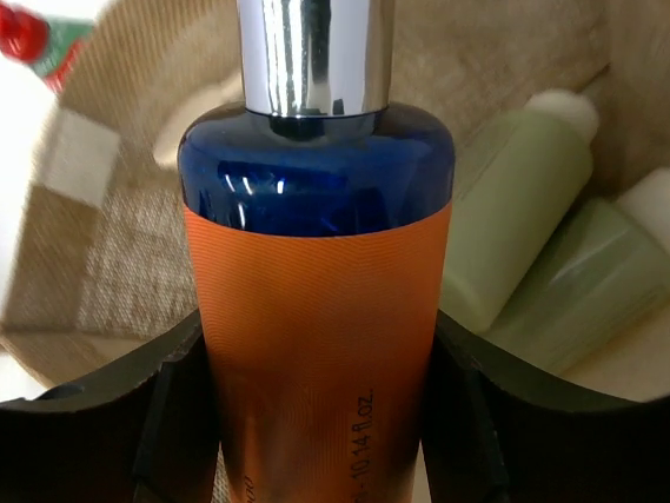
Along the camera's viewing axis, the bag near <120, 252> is 7.9 inches out.
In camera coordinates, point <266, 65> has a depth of 3.2 inches.
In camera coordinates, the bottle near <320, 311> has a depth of 3.3 inches.
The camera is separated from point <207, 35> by 8.0 inches.
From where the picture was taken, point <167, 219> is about 8.6 inches away.
